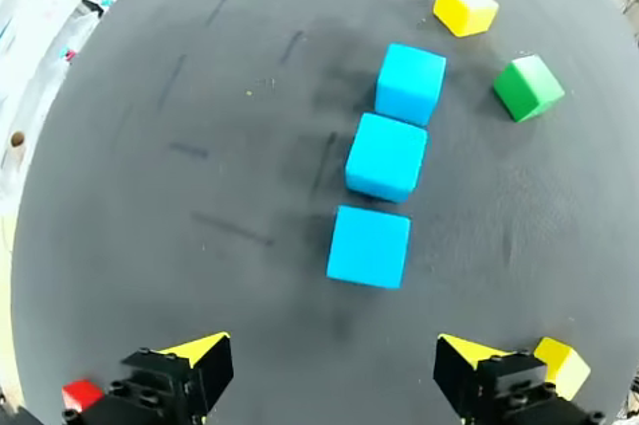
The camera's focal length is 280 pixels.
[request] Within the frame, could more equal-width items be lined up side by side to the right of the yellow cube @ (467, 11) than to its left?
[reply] no
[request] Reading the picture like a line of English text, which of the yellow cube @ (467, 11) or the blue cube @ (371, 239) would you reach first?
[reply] the blue cube
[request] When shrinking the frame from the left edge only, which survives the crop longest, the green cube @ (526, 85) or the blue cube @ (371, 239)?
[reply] the green cube
